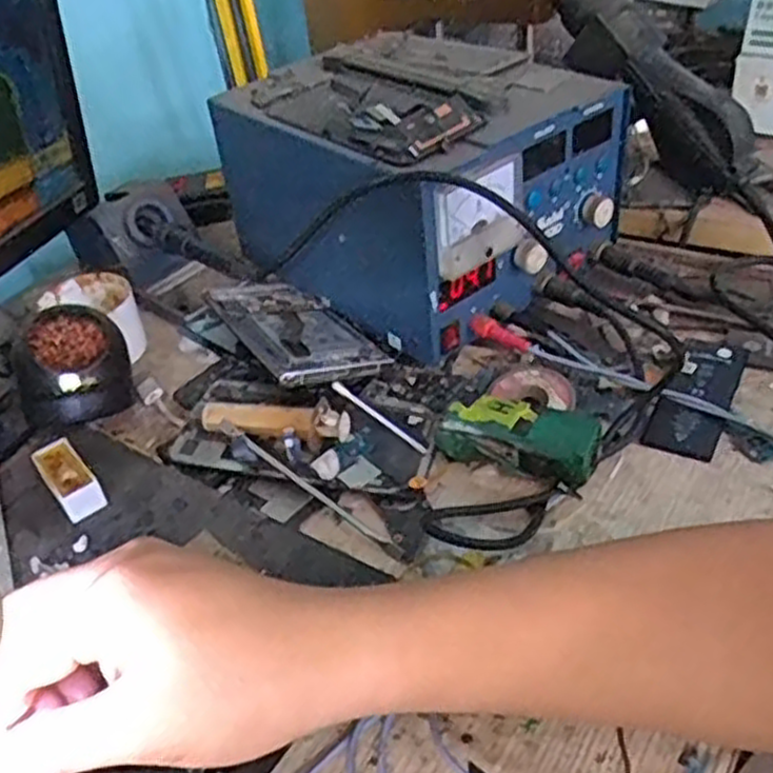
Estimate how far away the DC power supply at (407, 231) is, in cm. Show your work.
Edges: (211, 120), (630, 120)
Actual span: about 29.4 cm
Span in pixels = 630 - 211 = 419 px
Focal length: about 820 px
Distance from the camera = focal length * actual span / span in pixels = 820 * 29.4 / 419 = 57.5 cm
